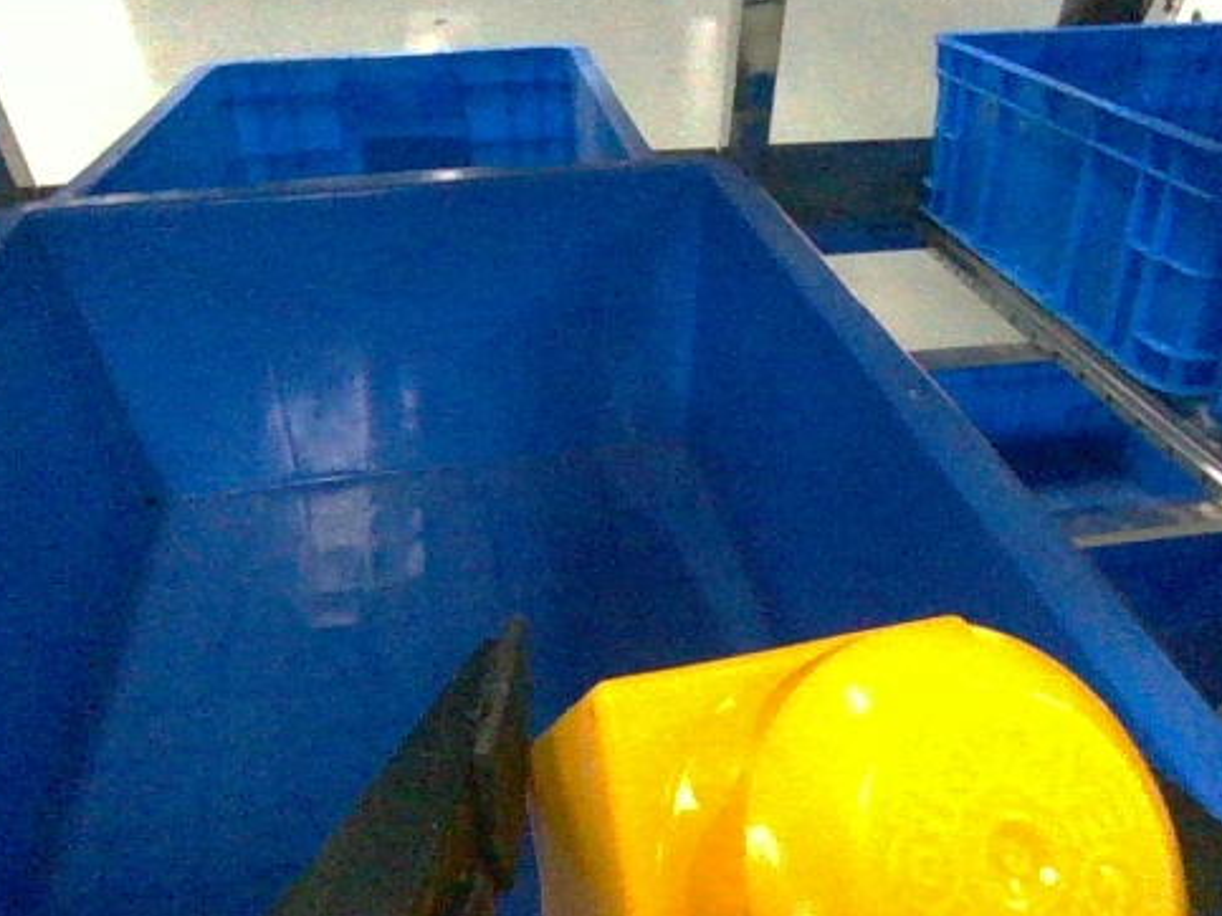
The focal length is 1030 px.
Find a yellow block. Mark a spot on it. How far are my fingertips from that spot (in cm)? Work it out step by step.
Where the fingertips would meet: at (722, 683), depth ≈ 10.0 cm
Yellow block: at (869, 838), depth ≈ 6.1 cm
Ahead = object depth − fingertip depth = 6.1 − 10.0 = -3.9 cm
Right of the fingertips ≈ 0.5 cm
Down from the fingertips ≈ 0.0 cm
Straight-line distance = √(ahead² + right² + down²) = √((-3.9)² + 0.5² + 0.0²) = 3.9 cm
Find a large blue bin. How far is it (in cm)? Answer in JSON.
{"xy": [314, 585], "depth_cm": 51.5}
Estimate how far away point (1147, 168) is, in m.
0.65
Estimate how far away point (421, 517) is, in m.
0.56
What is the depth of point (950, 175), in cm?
95.2
